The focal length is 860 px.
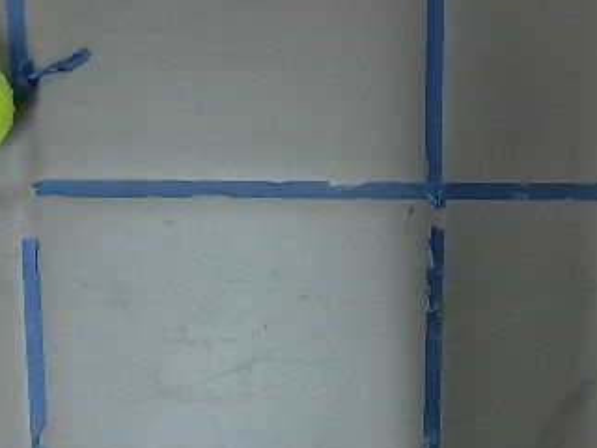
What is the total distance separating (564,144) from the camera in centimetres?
49.8

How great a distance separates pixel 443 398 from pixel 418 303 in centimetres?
6.2

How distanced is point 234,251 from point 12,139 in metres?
0.142

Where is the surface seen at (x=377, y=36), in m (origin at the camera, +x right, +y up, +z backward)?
(0.046, 0.108, -0.498)

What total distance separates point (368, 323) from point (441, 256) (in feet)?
0.198

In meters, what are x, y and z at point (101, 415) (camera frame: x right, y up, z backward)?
(-0.119, -0.117, -0.546)

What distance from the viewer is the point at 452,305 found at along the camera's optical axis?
51.8 centimetres

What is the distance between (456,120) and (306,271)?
127 mm

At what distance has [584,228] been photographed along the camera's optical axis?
0.505m

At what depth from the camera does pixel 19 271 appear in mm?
537

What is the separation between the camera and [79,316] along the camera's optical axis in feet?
1.765

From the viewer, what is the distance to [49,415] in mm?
549

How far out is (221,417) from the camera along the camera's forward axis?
1.774ft

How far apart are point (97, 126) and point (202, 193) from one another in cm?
7.1

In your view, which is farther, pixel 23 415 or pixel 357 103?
pixel 23 415

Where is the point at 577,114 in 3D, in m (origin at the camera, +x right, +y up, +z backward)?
(0.164, 0.065, -0.495)

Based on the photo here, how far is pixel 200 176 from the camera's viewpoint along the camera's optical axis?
0.519 metres

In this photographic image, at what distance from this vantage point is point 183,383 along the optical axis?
0.539 meters

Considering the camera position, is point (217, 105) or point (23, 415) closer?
point (217, 105)

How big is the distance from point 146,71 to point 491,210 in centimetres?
21.7

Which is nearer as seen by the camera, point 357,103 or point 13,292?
point 357,103
